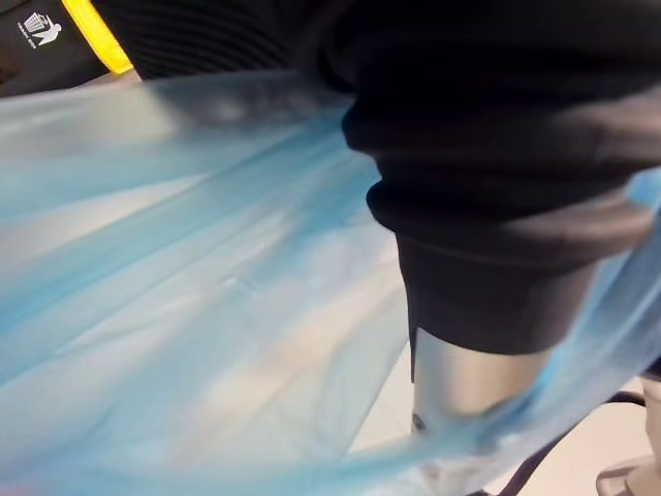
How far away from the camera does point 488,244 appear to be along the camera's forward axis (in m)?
0.093

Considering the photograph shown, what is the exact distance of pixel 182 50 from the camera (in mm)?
146

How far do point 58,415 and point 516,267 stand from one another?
0.259m

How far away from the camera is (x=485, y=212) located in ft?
0.298

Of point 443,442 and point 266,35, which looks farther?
point 443,442

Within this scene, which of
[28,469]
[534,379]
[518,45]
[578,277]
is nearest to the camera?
[518,45]

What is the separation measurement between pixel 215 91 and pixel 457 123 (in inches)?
5.97

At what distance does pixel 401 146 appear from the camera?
9.1cm

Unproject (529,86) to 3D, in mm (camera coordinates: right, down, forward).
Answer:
(44, -40, 72)

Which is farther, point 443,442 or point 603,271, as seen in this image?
point 443,442

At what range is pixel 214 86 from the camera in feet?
0.551

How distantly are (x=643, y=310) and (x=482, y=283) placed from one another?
0.223 metres

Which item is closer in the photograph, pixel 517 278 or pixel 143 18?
pixel 517 278

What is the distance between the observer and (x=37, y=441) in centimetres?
17.6

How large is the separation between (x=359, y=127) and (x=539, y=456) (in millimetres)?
284

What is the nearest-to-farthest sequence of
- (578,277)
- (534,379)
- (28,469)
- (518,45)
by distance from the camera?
(518,45) → (578,277) → (534,379) → (28,469)

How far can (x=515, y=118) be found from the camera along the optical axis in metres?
0.075

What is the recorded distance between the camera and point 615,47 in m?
0.062

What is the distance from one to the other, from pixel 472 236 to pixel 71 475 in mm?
238

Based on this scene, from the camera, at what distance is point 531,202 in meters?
0.087

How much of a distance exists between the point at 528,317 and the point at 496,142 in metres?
0.062

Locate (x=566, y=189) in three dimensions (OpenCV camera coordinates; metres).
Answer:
(0.060, -0.018, 0.082)

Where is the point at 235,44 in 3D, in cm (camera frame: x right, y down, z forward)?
(-4.5, -9.4, 13.7)
